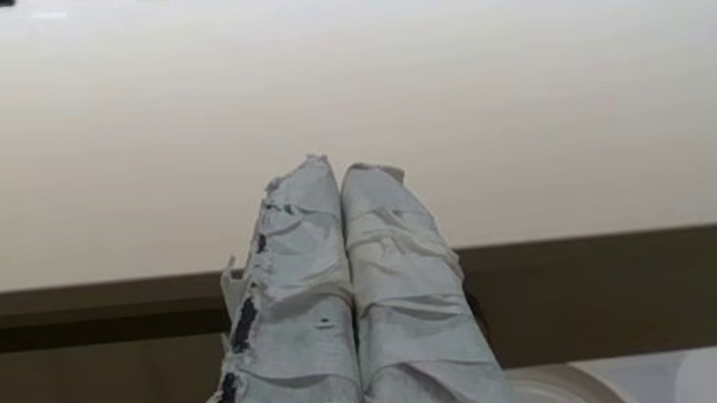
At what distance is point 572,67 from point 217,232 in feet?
0.770

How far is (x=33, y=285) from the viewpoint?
37.4cm

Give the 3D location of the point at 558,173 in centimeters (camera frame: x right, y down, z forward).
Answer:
(9.4, -1.3, 44.4)

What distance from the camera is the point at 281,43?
537mm

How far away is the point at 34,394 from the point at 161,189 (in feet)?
0.376

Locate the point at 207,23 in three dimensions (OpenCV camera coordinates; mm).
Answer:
(-94, -109, 554)

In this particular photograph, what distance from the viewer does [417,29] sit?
0.554 m

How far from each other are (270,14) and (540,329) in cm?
25.7

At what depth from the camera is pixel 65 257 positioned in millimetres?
388

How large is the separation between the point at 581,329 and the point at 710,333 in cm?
7.1

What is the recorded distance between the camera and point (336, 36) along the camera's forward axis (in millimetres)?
544

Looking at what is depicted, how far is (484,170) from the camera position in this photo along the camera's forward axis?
444mm

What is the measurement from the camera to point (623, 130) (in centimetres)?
47.4

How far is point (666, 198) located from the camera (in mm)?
433

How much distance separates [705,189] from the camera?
43.7cm

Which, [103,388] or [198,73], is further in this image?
[198,73]

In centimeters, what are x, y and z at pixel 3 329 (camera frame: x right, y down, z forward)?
(-15.9, 5.7, 38.4)

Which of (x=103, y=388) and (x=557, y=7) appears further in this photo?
(x=557, y=7)

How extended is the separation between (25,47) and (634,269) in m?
0.366

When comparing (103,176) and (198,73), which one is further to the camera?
(198,73)

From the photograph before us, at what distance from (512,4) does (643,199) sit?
19.4 cm
